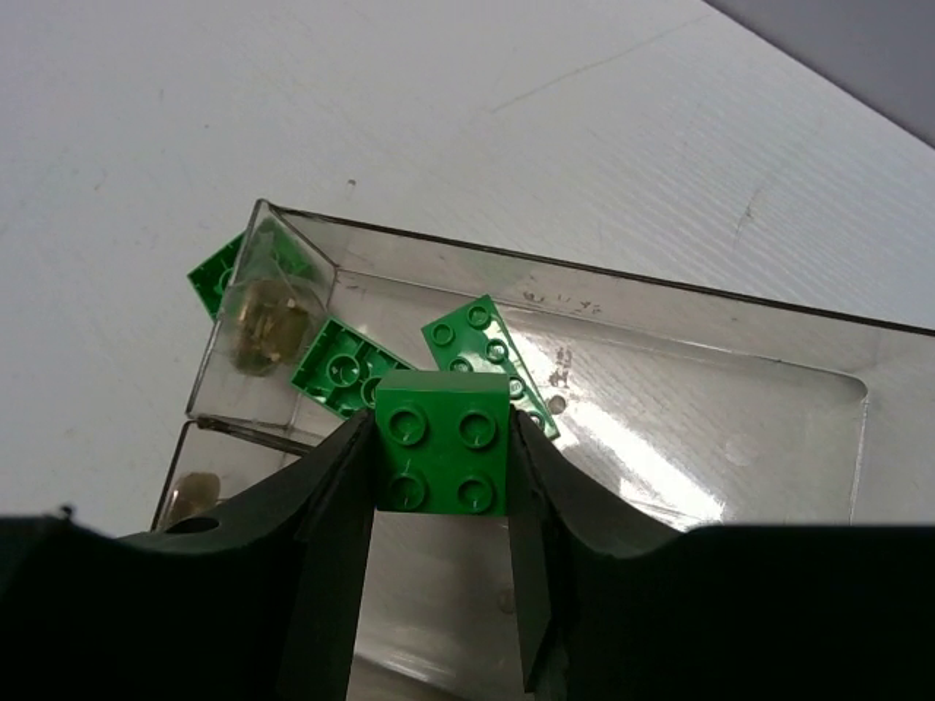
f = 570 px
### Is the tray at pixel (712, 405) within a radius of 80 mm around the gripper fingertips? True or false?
false

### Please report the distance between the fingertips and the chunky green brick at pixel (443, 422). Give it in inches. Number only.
0.7

